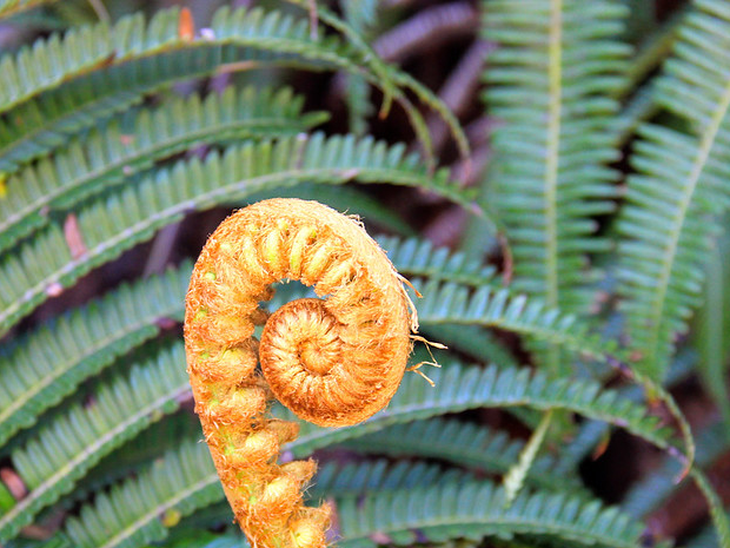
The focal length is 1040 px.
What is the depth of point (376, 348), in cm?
27.1
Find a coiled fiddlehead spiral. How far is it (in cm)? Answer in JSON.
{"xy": [294, 369], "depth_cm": 28.3}
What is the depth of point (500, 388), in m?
0.377
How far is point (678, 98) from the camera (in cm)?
41.5
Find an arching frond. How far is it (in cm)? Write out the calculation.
Pixel: (411, 401)
Edge pixels: (67, 523), (637, 405)
Size in pixels = √((637 - 67)² + (523 - 405)²) = 582 px
Physical size ≈ 20.4 cm
Depth = focal length × physical size / size in pixels = 1040 × 20.4 / 582 = 36.5 cm
